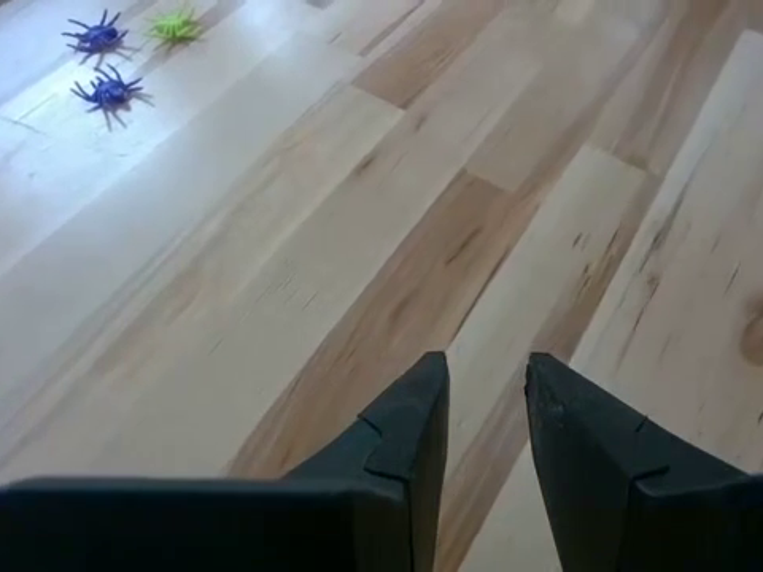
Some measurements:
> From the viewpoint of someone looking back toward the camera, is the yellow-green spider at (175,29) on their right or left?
right
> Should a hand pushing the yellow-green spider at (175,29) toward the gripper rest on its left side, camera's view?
yes
